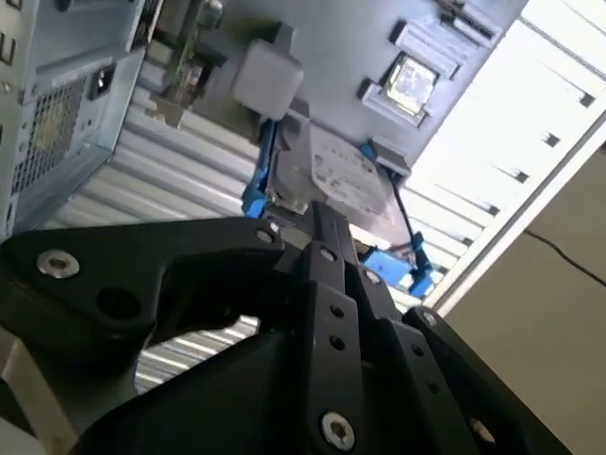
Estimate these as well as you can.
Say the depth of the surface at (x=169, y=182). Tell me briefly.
Along the camera's viewing axis, the surface at (x=169, y=182) is 15.0 inches out.
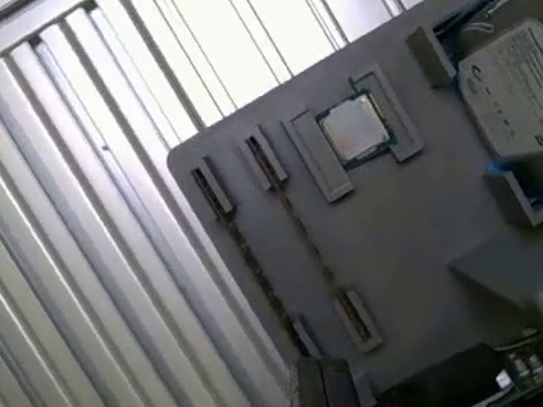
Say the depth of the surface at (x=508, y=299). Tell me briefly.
Along the camera's viewing axis, the surface at (x=508, y=299) is 10.6 inches out.
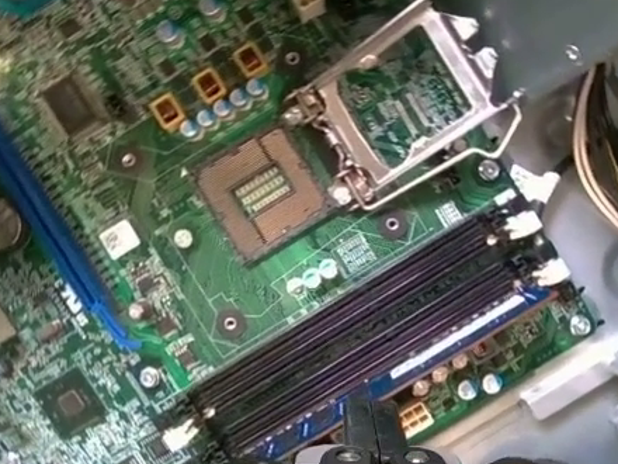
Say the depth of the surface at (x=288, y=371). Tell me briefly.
Along the camera's viewing axis, the surface at (x=288, y=371) is 8.4 inches out.
